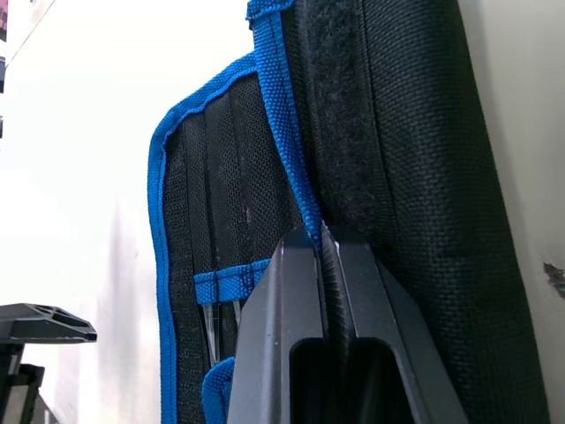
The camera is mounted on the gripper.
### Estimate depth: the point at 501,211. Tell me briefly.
The camera sees the point at 501,211 at a depth of 0.07 m.

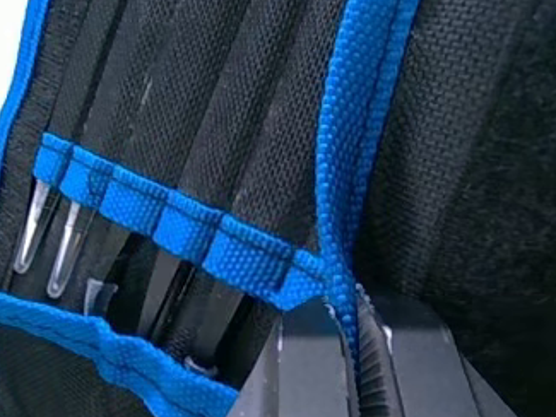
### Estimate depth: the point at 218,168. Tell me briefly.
The camera sees the point at 218,168 at a depth of 0.13 m.

